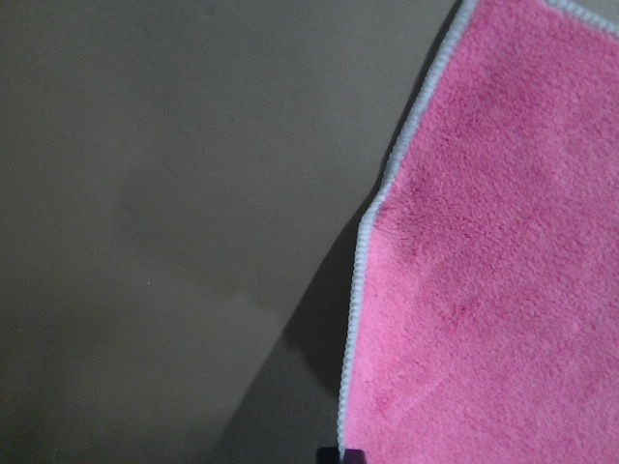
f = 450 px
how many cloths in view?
just one
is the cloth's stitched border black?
No, the stitched border is a pale whitish-blue.
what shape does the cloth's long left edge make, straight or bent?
bent, with a shallow angle partway along
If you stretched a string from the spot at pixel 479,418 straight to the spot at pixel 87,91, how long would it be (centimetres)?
23.9
